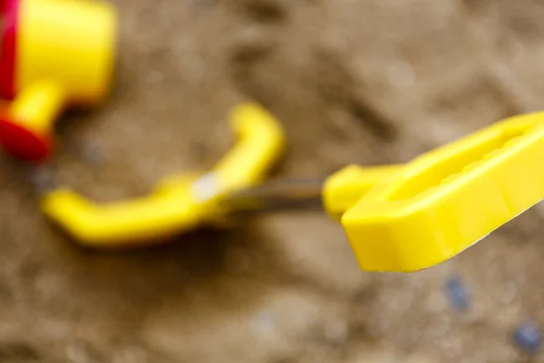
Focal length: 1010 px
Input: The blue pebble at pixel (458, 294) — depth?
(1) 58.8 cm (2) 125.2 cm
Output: 1
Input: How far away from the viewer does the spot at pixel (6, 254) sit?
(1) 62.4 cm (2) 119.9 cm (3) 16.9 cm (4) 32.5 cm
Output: 1
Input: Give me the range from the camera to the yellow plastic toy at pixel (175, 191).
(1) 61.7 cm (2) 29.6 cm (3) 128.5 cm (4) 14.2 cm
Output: 1
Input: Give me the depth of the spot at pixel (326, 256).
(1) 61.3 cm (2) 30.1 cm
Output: 1
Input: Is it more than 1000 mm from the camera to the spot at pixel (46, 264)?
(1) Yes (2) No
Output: 2
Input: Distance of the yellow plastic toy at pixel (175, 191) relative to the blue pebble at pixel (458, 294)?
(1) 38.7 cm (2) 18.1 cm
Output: 2
